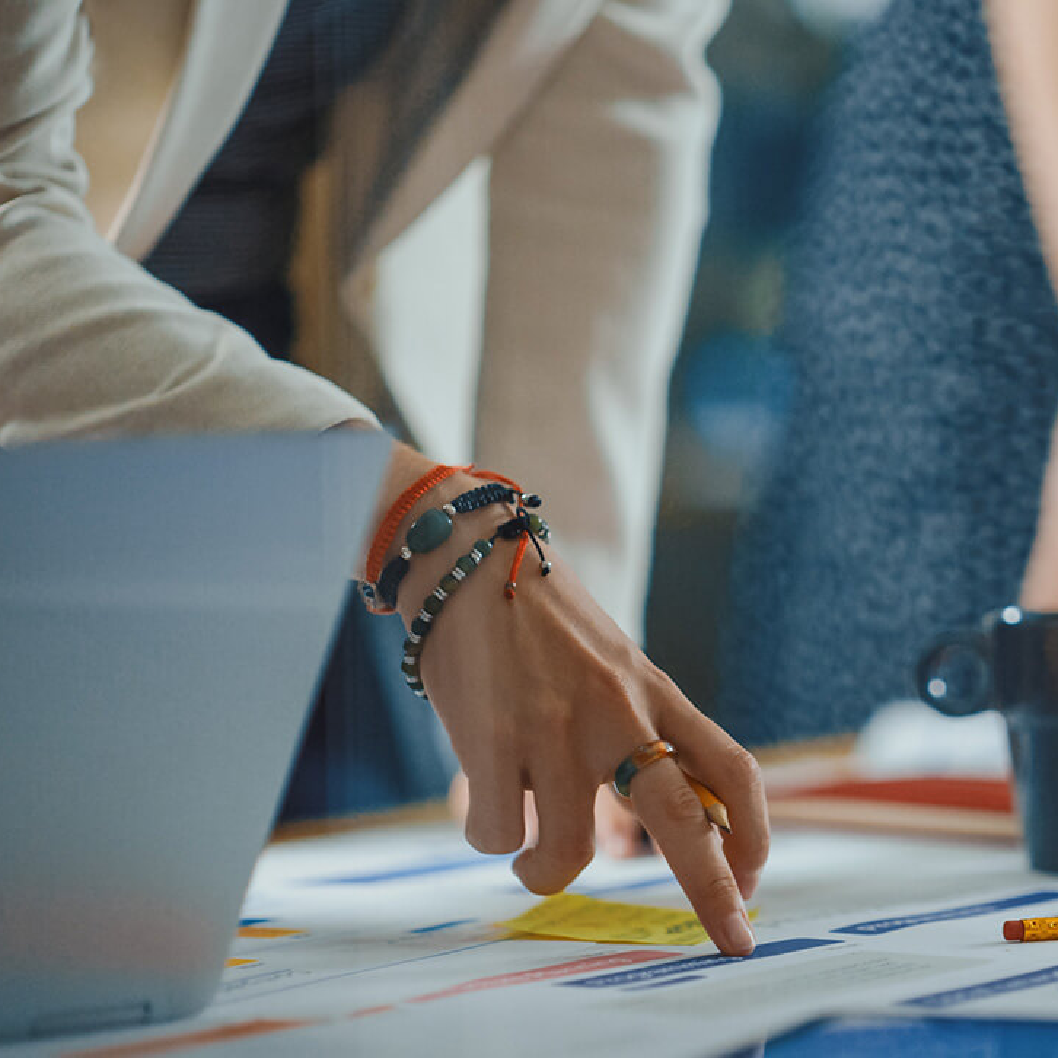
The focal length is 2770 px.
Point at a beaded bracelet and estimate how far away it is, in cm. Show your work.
Position in the image: (464, 569)
Edge pixels: (400, 674), (539, 500)
Span in the image = sqrt((539 - 400)**2 + (674 - 500)**2) = 223 px
Physical span ~ 8.0 cm
Distance from the camera = focal length * physical span / span in the image = 2770 * 8.0 / 223 = 99.4 cm
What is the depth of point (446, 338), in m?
1.370
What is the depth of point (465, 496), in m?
0.984
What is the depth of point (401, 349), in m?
1.344
